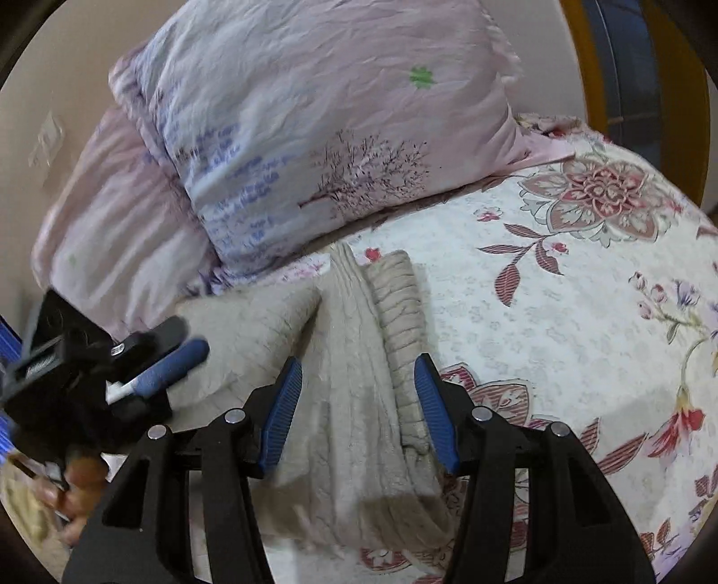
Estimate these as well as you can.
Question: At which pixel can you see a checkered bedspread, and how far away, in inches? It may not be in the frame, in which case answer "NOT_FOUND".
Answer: NOT_FOUND

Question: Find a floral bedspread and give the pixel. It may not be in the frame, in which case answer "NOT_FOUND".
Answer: column 561, row 315

